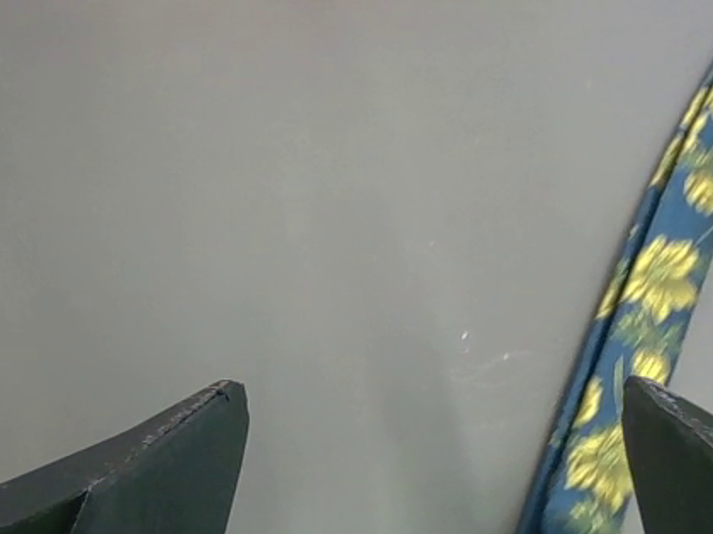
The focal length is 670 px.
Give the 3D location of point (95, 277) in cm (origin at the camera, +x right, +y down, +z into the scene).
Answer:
(-10.5, 0.5, 28.2)

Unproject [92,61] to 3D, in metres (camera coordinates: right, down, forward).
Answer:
(-0.117, -0.091, 0.315)

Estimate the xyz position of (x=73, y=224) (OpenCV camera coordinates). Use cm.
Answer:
(-11.6, -1.7, 28.8)

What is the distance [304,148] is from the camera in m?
0.316

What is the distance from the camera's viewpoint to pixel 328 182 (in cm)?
31.2

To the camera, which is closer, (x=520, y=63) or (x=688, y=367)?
(x=688, y=367)

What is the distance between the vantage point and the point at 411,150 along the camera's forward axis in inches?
12.79

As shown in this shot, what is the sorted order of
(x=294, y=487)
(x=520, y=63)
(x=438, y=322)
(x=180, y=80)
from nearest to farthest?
(x=294, y=487)
(x=438, y=322)
(x=180, y=80)
(x=520, y=63)

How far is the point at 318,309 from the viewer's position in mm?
290

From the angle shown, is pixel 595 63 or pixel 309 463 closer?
pixel 309 463

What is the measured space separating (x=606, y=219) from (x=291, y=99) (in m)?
0.167

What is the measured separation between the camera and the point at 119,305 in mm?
279

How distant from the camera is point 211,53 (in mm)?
326

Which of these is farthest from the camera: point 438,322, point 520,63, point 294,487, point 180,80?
point 520,63

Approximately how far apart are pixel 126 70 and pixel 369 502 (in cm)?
22.0

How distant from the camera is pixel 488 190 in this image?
323 mm

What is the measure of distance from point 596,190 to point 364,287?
13.4 centimetres

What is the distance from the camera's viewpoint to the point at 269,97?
1.059 ft

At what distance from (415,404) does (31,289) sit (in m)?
0.162

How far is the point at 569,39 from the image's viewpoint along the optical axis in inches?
14.36

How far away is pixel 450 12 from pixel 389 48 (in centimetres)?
4.4

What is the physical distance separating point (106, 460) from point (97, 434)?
6.94 inches
